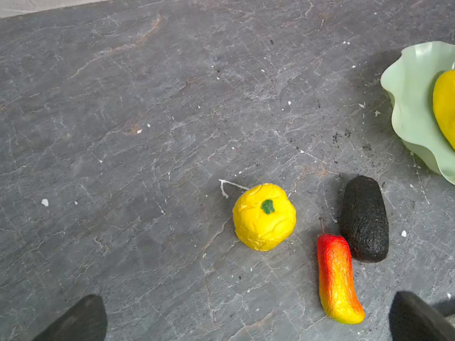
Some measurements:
With the gripper camera view in mind, would the red-orange oblong fake fruit @ (338, 297) be wider than 68 millimeters? (yes/no)
=> no
Without touching the camera, which way should the red-orange oblong fake fruit @ (338, 297) be moved sideways so that it's centred horizontally in the frame?
=> left
